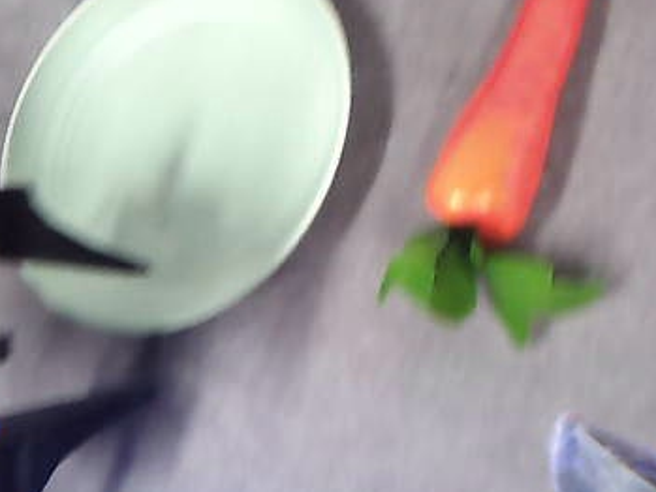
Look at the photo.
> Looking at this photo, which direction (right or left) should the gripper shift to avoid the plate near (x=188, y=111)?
right
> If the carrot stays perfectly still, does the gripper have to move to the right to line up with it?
Yep
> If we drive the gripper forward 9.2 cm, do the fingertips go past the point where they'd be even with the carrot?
Nope
